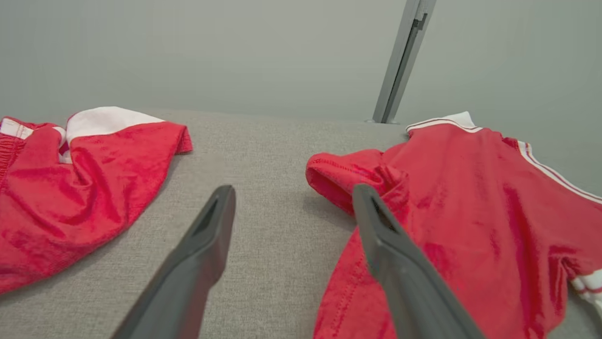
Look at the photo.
Can you see a red shirt? (Y/N) -> Y
Can you see the crumpled garment? (Y/N) -> Y
